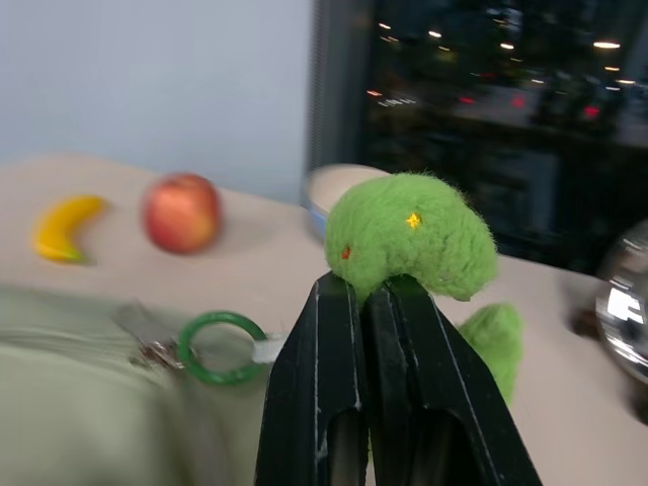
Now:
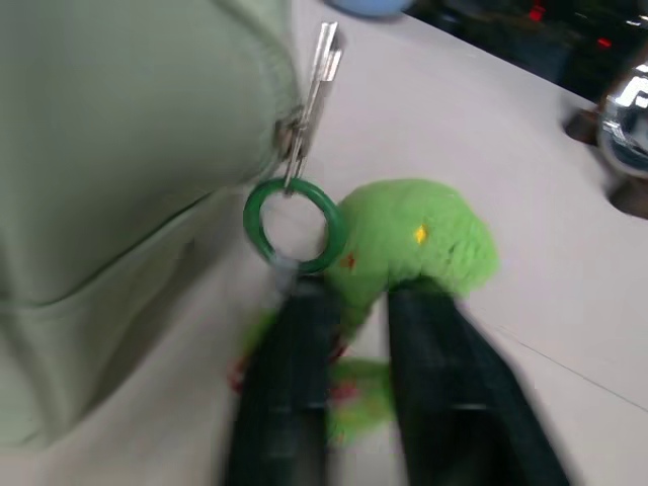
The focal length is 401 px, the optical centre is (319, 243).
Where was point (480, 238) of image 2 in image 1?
moved
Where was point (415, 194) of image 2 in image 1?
moved
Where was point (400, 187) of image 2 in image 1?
moved
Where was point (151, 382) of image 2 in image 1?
out of view
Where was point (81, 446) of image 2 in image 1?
out of view
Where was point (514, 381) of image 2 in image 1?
on the gripper
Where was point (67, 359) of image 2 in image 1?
out of view
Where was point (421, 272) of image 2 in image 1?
moved
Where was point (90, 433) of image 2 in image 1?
out of view
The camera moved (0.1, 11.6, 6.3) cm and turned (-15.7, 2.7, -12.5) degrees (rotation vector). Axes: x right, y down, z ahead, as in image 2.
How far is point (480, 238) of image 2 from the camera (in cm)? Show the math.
In image 1: it moved, so can't triangulate
Depth by eye ≈ 10.0 cm
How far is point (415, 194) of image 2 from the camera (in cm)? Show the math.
In image 1: it moved, so can't triangulate
Depth by eye ≈ 9.5 cm
